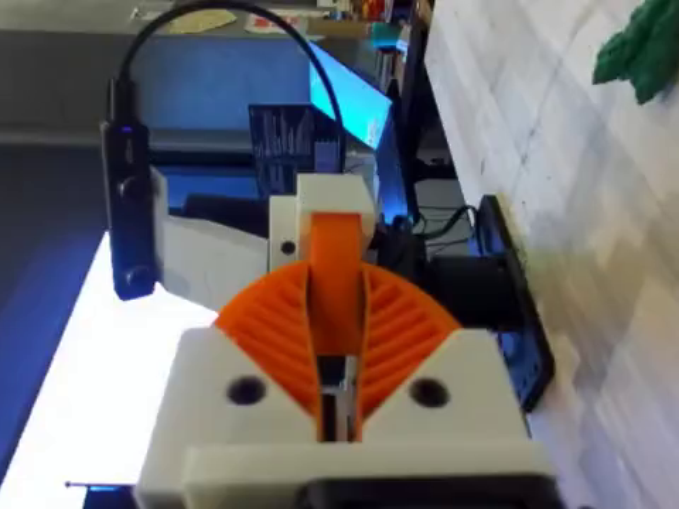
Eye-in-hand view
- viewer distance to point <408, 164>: 1.09 metres
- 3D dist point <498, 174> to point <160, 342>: 2.30 metres
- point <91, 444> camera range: 2.14 metres
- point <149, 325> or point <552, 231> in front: point <552, 231>
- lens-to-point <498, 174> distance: 0.49 metres
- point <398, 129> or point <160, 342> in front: point <398, 129>
